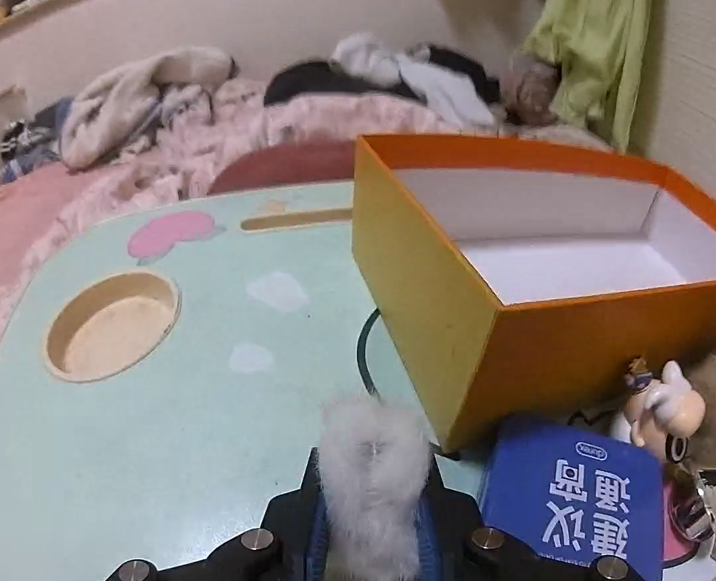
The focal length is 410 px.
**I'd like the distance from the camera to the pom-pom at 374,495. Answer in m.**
0.091

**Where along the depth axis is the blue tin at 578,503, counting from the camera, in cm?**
9.3

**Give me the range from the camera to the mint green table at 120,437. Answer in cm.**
13.2

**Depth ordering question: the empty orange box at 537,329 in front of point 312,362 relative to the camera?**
Yes

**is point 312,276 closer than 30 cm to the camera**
Yes

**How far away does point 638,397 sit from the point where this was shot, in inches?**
4.5

